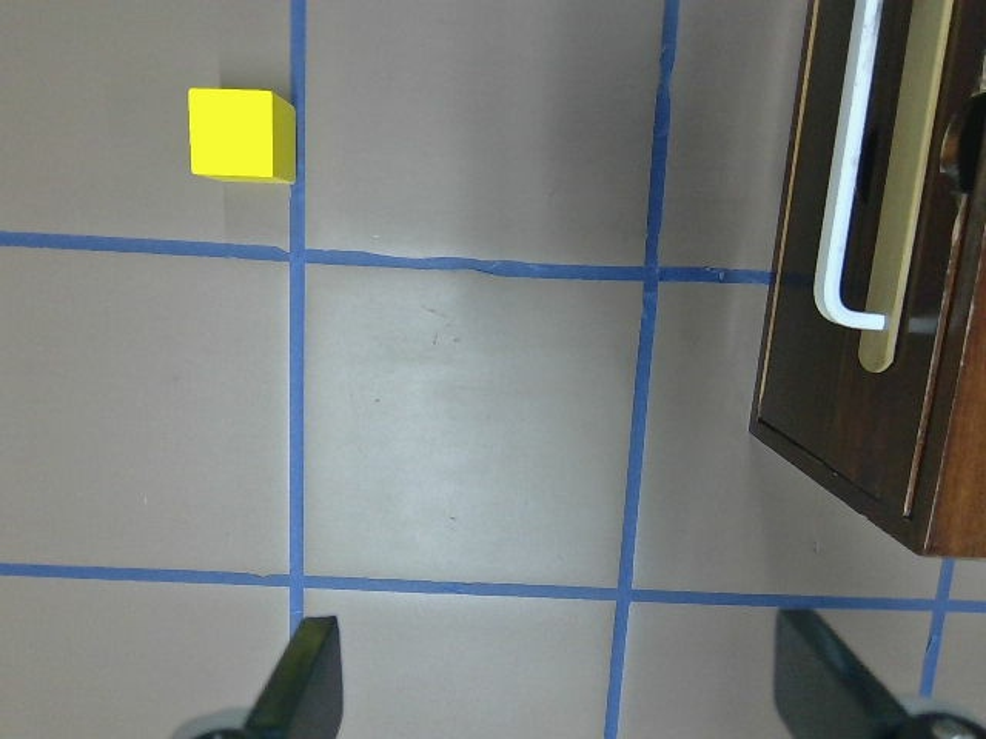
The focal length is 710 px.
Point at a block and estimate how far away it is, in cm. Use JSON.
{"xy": [241, 136], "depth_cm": 41.8}
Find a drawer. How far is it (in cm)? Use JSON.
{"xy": [872, 293], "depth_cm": 34.7}
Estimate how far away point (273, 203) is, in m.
0.47
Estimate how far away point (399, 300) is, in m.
0.49
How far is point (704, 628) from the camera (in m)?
0.54
